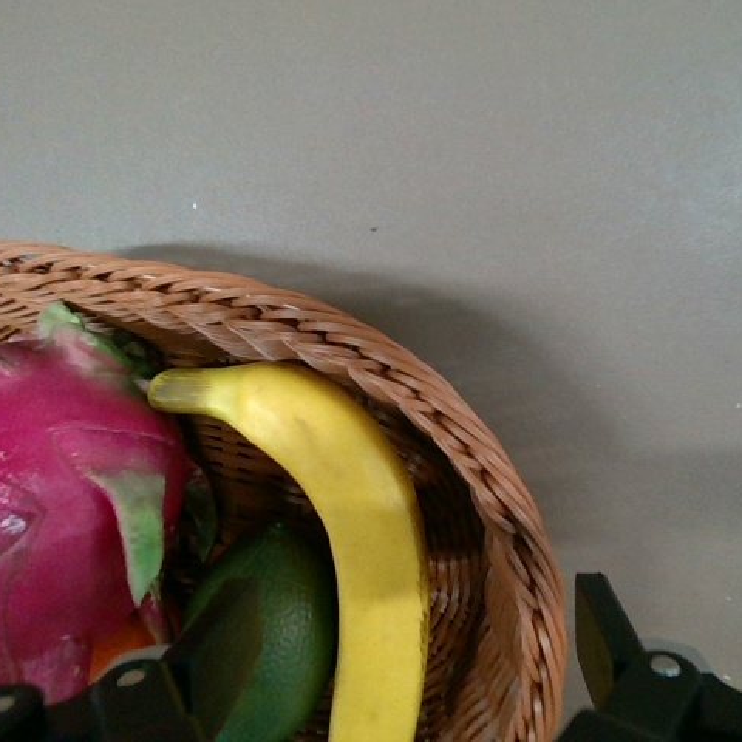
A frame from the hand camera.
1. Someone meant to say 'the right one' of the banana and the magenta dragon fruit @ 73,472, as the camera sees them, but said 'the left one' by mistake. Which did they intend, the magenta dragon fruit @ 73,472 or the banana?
the banana
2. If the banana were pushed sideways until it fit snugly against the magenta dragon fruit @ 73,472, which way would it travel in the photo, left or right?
left
